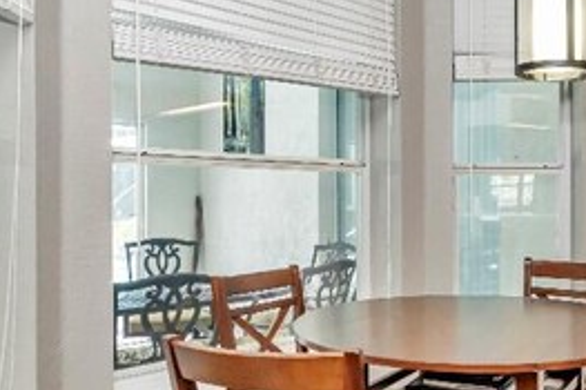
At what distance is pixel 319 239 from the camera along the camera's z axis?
3112 millimetres

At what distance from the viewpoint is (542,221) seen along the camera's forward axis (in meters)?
3.31

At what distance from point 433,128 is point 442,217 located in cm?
44

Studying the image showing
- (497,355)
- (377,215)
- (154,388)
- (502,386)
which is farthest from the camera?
(377,215)

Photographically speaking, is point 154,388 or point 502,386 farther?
point 154,388

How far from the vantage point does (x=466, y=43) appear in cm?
327

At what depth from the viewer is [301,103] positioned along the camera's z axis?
299 cm

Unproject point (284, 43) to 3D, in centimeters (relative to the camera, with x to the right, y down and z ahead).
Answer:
(-2, -60, 279)

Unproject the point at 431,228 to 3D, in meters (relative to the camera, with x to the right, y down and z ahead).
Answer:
(0.67, 0.16, 3.27)

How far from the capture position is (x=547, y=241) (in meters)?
3.30

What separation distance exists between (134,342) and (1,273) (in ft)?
1.95

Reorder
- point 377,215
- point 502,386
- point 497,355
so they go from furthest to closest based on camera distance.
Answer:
point 377,215 > point 502,386 > point 497,355

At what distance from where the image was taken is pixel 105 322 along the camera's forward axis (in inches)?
90.0

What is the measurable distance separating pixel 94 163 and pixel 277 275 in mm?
684

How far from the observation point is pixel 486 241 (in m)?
3.34

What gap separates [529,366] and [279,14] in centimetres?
178

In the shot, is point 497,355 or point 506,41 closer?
point 497,355

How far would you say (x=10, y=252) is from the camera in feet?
6.69

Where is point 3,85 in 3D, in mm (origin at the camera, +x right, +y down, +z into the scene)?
(-746, -291, 2028)

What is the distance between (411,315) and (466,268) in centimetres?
127

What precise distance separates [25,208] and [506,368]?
135cm

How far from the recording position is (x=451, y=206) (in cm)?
327
